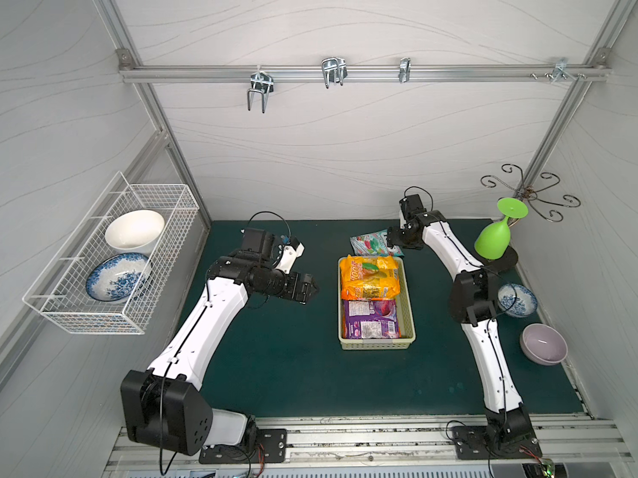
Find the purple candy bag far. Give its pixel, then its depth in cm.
(363, 319), 89.4 cm
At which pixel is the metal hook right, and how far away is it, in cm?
(560, 70), 78.9 cm
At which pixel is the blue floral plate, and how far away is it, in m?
(116, 278), 0.661 m
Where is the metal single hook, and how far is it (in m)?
(405, 71), 0.805 m
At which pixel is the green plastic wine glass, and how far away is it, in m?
(491, 243), 0.890 m
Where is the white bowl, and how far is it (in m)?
(126, 228), 0.714 m
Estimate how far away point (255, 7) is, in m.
0.74
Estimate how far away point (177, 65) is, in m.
0.82
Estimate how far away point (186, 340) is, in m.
0.46
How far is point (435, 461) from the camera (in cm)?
73.5
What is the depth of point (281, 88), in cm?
88.3
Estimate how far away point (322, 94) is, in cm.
90.2
